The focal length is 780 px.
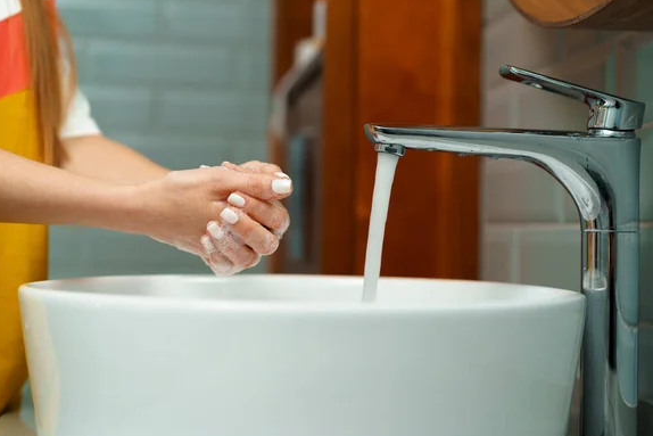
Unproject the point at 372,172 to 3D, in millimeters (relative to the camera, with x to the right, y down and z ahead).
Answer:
(61, -60, 1033)

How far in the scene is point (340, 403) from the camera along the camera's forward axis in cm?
39

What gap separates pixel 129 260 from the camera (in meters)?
1.55

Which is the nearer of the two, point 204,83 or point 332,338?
point 332,338

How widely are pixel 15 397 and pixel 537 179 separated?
1.73 ft

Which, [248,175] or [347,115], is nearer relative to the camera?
[248,175]

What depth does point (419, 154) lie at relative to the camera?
39.3 inches

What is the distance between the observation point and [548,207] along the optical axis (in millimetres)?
752

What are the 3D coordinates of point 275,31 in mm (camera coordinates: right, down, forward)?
(-113, -416, 1734)

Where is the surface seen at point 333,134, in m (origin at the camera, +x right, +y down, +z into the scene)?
(0.01, -0.12, 1.09)

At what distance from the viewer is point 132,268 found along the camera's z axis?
155 cm

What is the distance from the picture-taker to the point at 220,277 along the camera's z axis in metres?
0.65

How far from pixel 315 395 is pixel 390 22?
72cm

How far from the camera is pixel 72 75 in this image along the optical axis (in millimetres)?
852

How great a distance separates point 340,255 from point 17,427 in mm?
586

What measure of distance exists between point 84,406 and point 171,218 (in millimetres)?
133

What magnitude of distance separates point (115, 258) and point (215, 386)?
121 centimetres

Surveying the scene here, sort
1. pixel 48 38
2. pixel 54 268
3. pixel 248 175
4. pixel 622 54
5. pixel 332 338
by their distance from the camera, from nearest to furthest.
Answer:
pixel 332 338, pixel 248 175, pixel 622 54, pixel 48 38, pixel 54 268

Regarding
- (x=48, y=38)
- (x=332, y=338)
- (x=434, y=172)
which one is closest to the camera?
(x=332, y=338)

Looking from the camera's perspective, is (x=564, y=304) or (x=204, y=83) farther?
(x=204, y=83)

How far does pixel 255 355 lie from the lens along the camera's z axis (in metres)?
0.39

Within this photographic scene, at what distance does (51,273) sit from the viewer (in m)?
1.51
